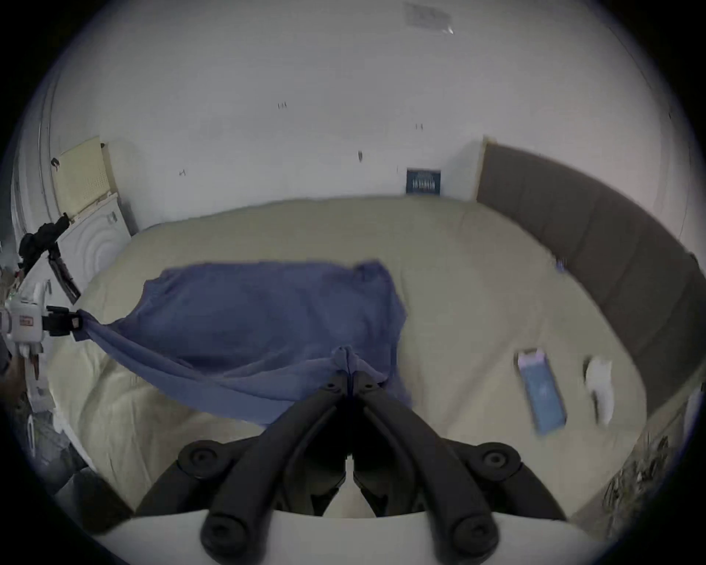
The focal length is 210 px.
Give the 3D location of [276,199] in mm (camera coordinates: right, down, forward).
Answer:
(-385, -416, 951)

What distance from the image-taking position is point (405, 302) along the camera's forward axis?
1.204 feet

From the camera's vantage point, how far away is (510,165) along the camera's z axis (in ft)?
1.87

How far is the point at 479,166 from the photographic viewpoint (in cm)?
79.8

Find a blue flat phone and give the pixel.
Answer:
[542, 389]

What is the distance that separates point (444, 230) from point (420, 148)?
524 mm

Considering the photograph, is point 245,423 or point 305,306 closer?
point 245,423

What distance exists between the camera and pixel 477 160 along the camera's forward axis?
823mm

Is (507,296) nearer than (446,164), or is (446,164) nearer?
(507,296)

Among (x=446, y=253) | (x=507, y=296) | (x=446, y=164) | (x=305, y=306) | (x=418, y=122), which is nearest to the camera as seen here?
(x=305, y=306)

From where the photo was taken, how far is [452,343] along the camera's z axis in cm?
29.5

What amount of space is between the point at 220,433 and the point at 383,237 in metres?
0.55

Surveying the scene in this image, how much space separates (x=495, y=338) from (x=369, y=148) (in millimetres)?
897

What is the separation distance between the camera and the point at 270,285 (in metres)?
0.35

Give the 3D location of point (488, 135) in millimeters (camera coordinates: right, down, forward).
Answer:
(675, -736, 724)

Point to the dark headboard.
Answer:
(596, 236)

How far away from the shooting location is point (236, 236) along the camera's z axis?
0.62 meters

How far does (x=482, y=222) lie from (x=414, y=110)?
0.59 meters

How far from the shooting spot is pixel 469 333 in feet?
1.00
